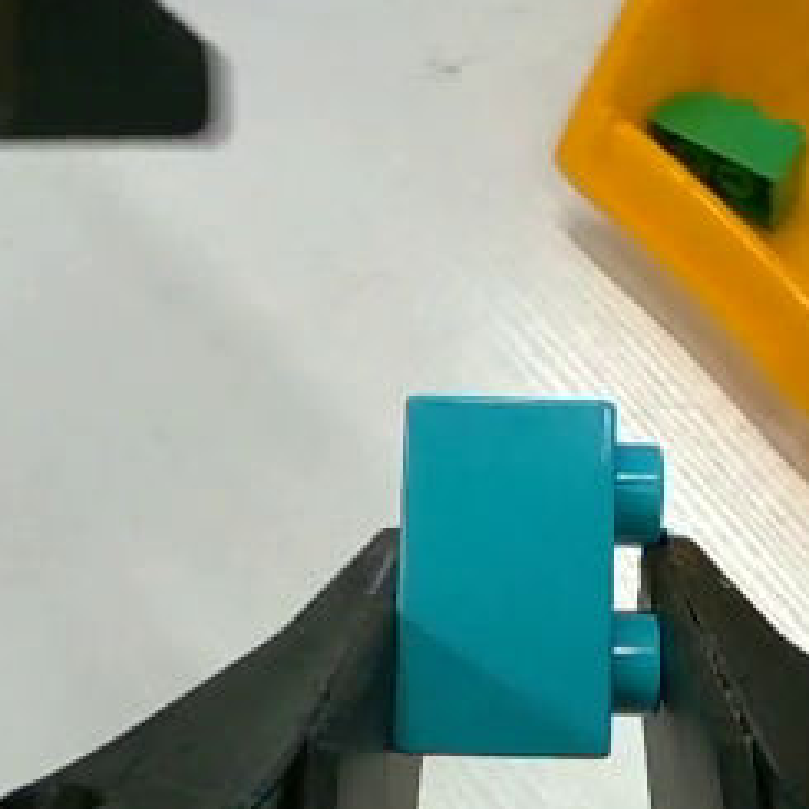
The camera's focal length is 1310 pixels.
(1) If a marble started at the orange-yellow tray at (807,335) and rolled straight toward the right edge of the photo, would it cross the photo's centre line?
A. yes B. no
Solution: B
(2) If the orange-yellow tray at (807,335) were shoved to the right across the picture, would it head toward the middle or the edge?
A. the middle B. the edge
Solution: B
